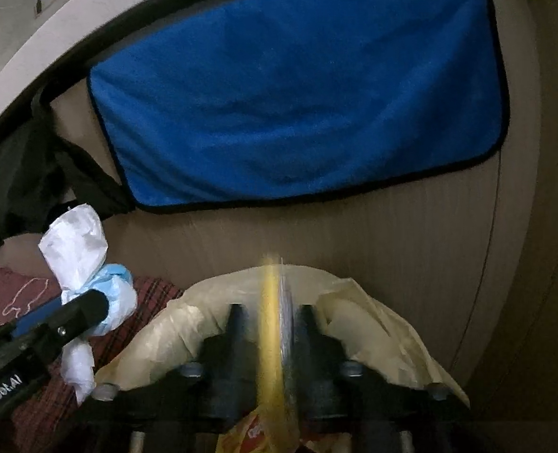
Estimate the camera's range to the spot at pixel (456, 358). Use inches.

It's about 13.1 in away.

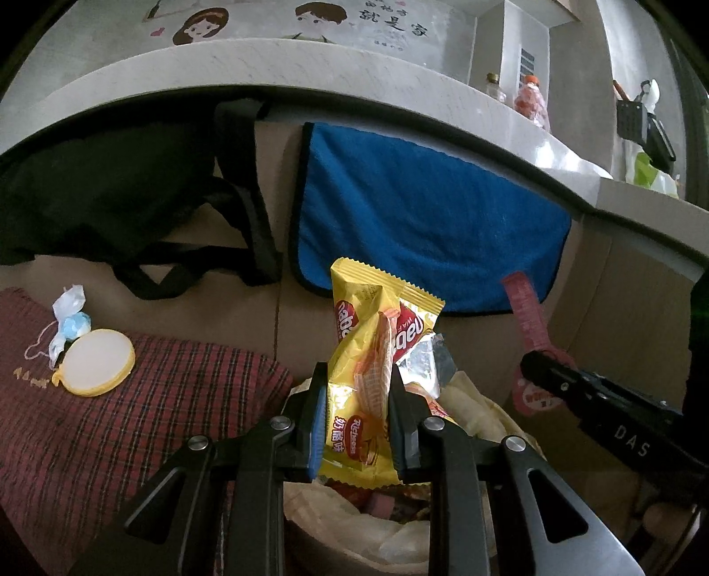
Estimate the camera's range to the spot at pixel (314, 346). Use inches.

It's about 12.3 in away.

